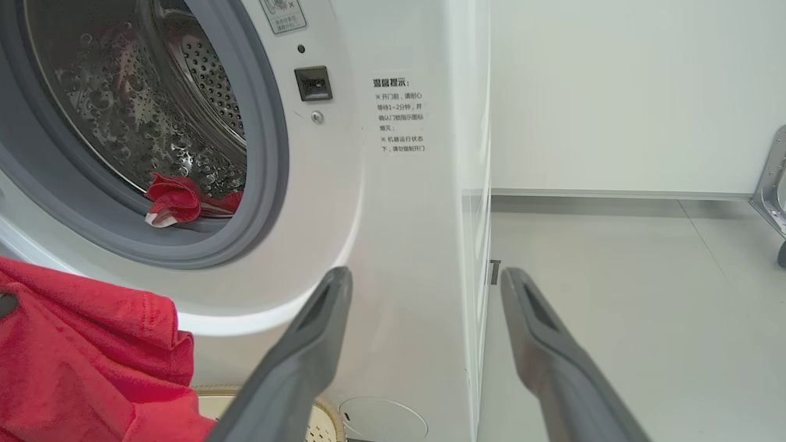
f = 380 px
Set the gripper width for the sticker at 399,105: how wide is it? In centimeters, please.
About 3.2 centimeters
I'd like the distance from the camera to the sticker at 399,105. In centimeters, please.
About 22.9 centimeters
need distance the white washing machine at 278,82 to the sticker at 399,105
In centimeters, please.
About 8.8 centimeters
